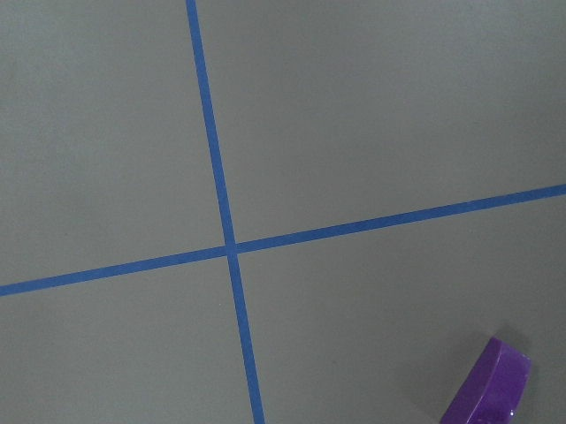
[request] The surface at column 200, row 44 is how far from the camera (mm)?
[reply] 418 mm
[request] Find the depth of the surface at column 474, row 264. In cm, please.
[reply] 39.1 cm
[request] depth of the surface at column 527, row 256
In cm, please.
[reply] 39.0 cm
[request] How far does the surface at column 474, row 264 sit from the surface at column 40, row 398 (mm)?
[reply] 436 mm
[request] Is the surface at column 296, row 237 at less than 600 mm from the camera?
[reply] Yes
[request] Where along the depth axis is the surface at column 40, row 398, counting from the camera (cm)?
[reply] 39.4 cm
